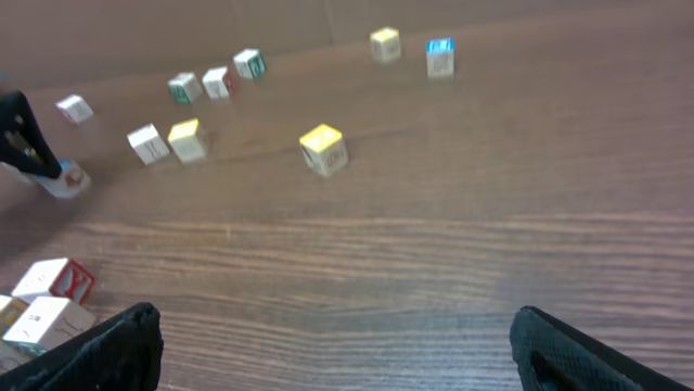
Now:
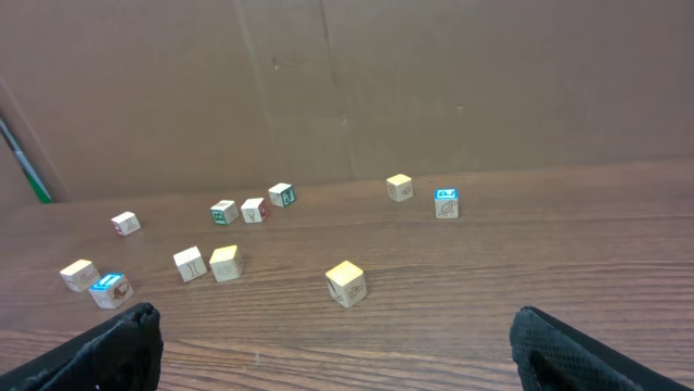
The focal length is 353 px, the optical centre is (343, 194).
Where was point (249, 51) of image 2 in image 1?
out of view
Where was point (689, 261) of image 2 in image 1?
out of view
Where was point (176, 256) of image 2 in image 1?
[130, 137]
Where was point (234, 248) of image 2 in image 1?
[195, 122]
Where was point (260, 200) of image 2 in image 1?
[224, 70]
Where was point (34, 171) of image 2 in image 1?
out of view
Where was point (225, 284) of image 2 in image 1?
[190, 163]
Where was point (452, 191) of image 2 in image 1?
[447, 42]
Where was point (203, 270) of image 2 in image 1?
[164, 151]
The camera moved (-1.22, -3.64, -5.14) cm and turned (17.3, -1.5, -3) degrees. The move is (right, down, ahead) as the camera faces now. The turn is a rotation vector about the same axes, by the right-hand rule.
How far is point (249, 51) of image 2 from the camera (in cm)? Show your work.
In image 1: out of view, so can't triangulate
Estimated depth ≈ 58.9 cm
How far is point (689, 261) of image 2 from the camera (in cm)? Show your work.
In image 1: out of view, so can't triangulate
Estimated depth ≈ 32.9 cm
